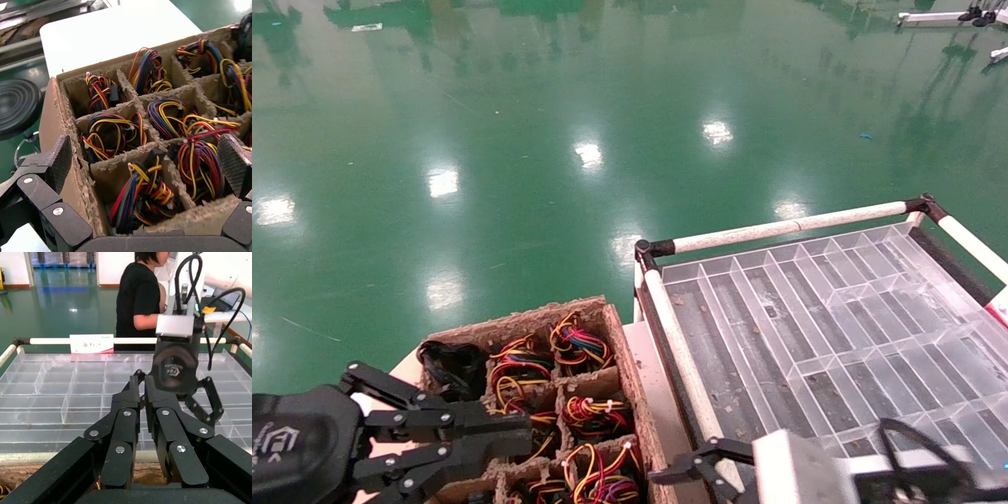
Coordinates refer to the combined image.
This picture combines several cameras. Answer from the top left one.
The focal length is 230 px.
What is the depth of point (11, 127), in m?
0.92
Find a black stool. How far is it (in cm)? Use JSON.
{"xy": [3, 108], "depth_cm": 97.6}
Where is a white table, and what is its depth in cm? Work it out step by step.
Location: (114, 31)
Edges: (43, 52), (181, 11)
Size in the image = √((181 - 43)² + (52 - 11)²) = 144 px
Actual size ≈ 58.1 cm
Depth = focal length · actual size / size in the image = 230 · 58.1 / 144 = 92.8 cm
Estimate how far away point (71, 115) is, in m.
0.30
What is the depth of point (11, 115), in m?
0.95
